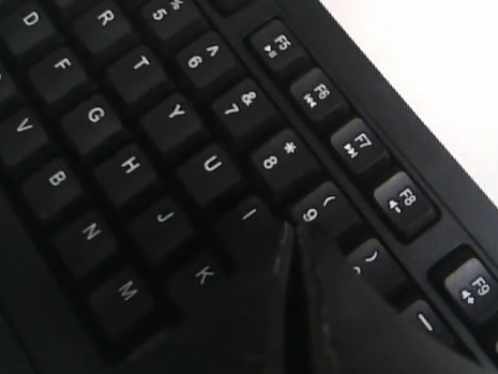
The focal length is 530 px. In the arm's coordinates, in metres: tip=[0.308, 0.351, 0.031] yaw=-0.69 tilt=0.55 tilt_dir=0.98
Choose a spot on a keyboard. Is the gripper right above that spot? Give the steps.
Keyboard: at (153, 109)
Going straight down, the gripper lands at: (296, 282)
Offset right in the image ≈ -0.041 m
Offset up in the image ≈ 0.047 m
Image right, in the arm's axes = (cos(yaw), sin(yaw)) = (cos(-0.69), sin(-0.69)) = (0.771, -0.637)
Image up, in the arm's axes = (-sin(yaw), cos(yaw)) = (0.637, 0.771)
Move = offset right × image right + offset up × image up = -0.041 × (0.771, -0.637) + 0.047 × (0.637, 0.771) = (-0.002, 0.062) m
Target = tip + move = (0.308, 0.351) + (-0.002, 0.062) = (0.306, 0.413) m
Distance to move = √((-0.002)² + 0.062²) = 0.062 m
Lined up (within 0.02 m)? 0.062 ≥ 0.02, so no
